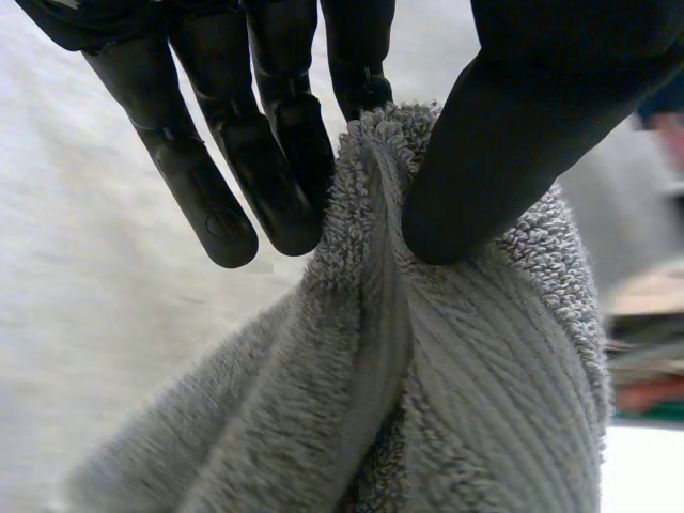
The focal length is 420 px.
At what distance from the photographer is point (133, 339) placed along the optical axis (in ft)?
1.808

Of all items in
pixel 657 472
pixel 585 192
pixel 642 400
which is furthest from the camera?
pixel 585 192

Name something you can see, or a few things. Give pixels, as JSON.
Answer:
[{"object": "grey terry towel", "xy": [450, 386]}]

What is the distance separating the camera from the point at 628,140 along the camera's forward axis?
4.766 feet

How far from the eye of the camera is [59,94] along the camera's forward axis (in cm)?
61.0

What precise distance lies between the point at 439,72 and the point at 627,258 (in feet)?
2.485

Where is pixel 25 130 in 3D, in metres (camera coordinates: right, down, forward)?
(-0.438, -0.178, 0.573)

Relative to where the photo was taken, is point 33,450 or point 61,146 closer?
point 33,450

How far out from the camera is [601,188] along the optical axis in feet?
4.123

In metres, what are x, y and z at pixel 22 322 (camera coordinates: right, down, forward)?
(-0.387, 0.075, 0.502)

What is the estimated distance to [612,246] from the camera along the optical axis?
3.888 ft

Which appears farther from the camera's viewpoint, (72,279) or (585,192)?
(585,192)

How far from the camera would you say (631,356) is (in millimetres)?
485

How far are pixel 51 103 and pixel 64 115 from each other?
0.080 feet

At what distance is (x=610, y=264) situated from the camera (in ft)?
3.769

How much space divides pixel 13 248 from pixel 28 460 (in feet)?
0.829

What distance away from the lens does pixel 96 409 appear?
507 mm

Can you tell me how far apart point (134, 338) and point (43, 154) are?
11.24 inches
